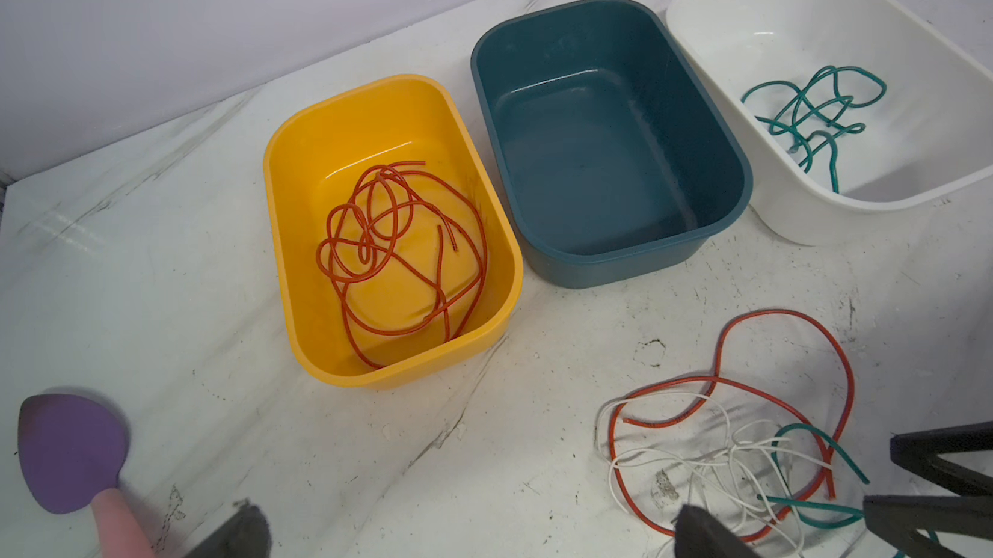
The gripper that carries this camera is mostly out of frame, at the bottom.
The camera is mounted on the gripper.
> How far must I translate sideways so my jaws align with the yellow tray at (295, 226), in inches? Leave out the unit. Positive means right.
-5.7
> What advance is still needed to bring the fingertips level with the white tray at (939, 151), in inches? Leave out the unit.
10.3
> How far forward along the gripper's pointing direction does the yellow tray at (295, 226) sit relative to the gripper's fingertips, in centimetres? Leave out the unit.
26.9
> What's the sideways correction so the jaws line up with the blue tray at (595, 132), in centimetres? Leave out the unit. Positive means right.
+11.8
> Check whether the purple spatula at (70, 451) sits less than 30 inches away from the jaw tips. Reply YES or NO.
YES.
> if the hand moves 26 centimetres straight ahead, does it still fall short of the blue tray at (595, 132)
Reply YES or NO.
YES.
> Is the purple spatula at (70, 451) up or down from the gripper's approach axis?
down
